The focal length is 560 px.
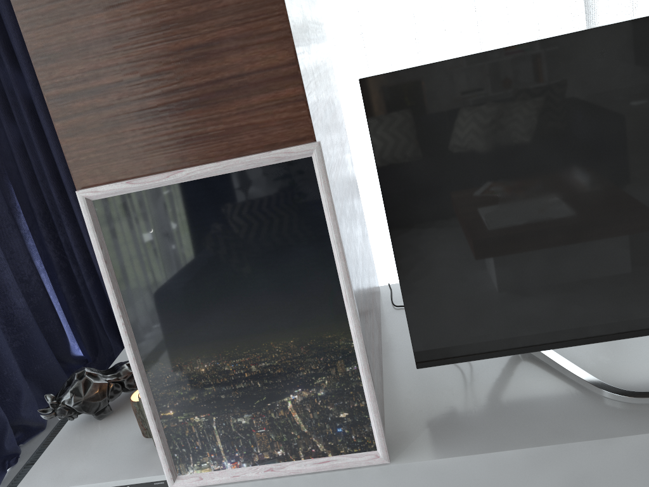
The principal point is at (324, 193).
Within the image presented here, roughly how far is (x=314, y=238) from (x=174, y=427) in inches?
21.3

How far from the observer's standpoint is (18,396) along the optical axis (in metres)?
2.42

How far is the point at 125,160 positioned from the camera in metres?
1.10

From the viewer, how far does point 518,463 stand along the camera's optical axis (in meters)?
1.16

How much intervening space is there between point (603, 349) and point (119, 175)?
4.00ft

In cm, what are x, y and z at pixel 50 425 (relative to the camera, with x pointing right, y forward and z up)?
(-125, 255, -106)

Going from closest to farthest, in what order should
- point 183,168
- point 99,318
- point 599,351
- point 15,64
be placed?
point 183,168
point 599,351
point 15,64
point 99,318

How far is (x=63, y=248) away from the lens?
2.80 m

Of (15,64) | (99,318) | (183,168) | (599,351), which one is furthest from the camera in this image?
(99,318)

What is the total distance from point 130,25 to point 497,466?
1.14 metres

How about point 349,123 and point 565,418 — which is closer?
point 565,418

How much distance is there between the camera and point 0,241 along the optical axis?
2.58m

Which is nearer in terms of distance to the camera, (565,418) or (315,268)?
(315,268)

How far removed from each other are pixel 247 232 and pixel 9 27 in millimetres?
1951

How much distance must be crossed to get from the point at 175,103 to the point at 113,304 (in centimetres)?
44

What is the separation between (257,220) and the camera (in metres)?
1.10

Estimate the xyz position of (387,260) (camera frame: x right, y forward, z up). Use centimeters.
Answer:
(31, 273, -33)

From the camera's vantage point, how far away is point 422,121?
1.18 metres

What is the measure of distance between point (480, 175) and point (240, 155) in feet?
1.69

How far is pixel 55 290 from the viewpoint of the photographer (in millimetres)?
2839

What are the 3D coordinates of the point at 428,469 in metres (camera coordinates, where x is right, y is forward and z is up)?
(0.22, 1.18, -0.58)

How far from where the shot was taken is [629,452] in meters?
1.13

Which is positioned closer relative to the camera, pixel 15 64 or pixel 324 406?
pixel 324 406
